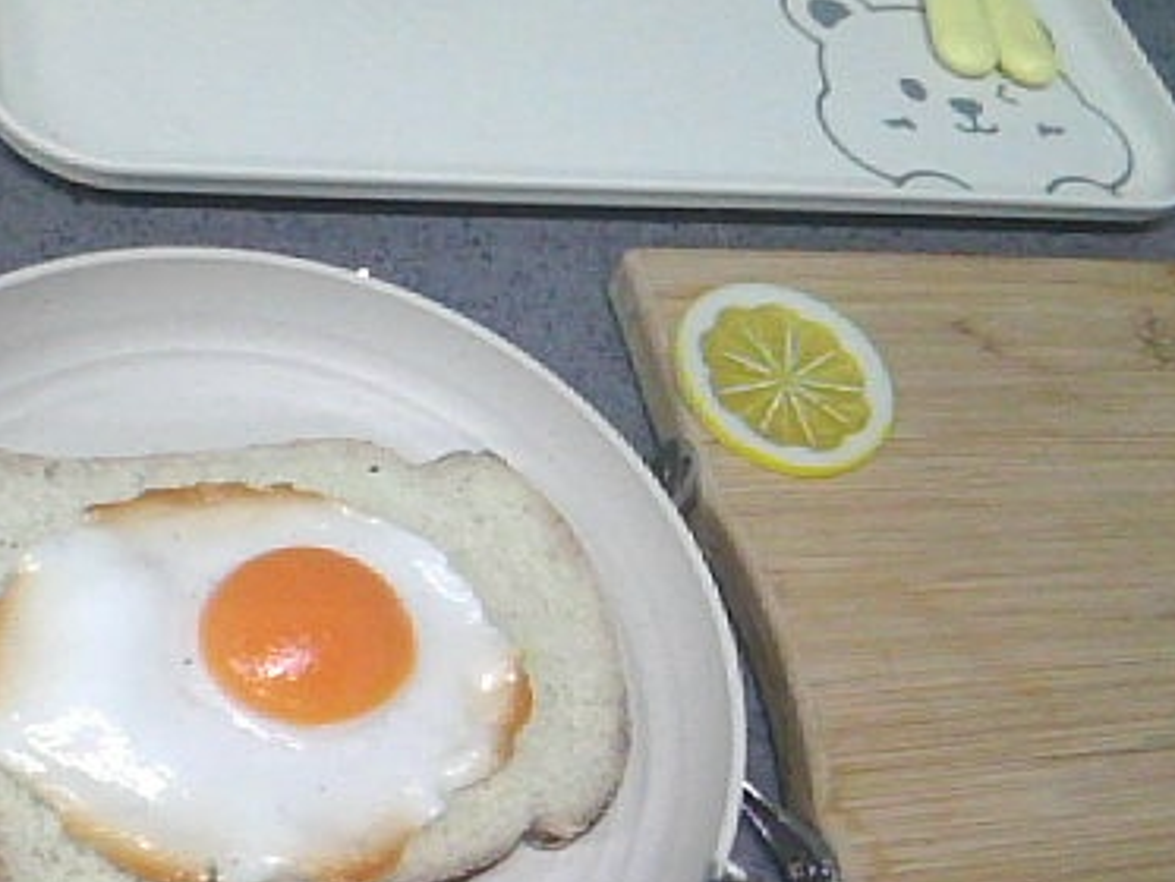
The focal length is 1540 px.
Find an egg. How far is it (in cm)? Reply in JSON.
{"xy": [247, 681], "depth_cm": 29.3}
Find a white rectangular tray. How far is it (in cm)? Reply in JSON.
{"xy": [757, 77], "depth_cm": 47.3}
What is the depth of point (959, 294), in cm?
42.4
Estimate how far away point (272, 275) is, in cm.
34.8
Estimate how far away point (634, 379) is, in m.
0.398
